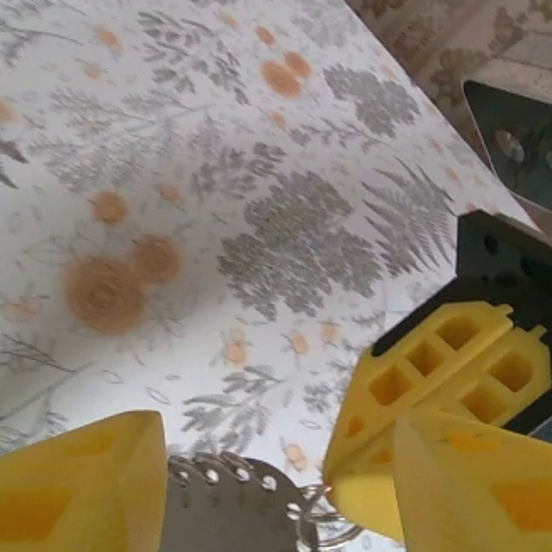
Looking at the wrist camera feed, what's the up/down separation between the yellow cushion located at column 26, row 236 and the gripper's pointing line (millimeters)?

can't see any yellow cushion

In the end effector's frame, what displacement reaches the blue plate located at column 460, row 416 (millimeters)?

not in this picture

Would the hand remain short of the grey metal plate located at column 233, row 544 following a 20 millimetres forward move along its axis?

yes

